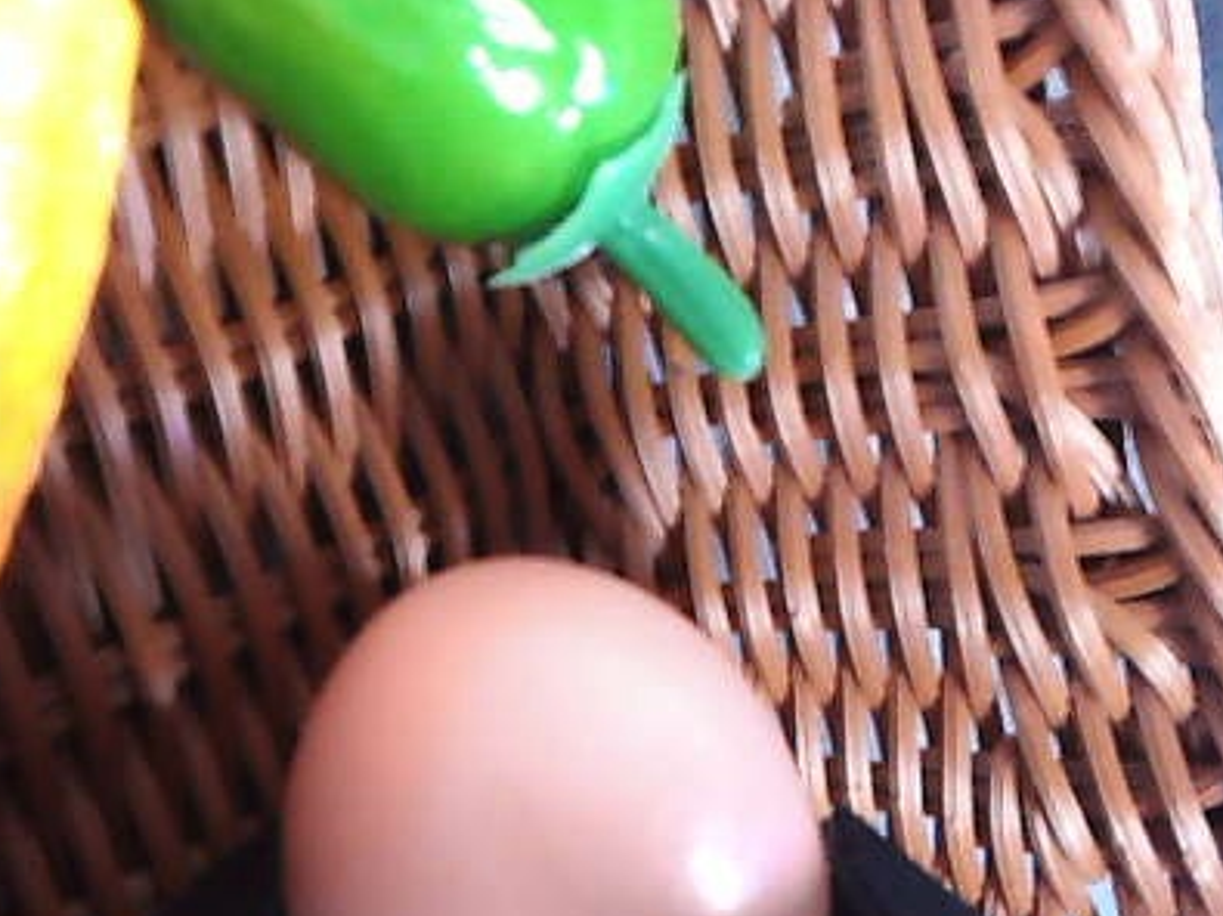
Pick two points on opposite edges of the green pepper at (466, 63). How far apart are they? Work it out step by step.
Real size ≈ 3.1 cm
Opposite edges: (265, 112), (680, 12)
Apparent size = √((680 - 265)² + (112 - 12)²) = 427 px
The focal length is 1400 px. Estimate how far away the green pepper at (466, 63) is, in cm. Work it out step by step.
Distance = focal length · real size / apparent size = 1400 · 3.1 / 427 = 10.2 cm
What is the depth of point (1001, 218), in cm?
11.5
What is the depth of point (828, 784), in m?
0.138
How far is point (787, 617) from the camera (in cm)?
13.5
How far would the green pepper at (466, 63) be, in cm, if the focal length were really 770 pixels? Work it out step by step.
Distance = focal length · real size / apparent size = 770 · 3.1 / 427 = 5.6 cm
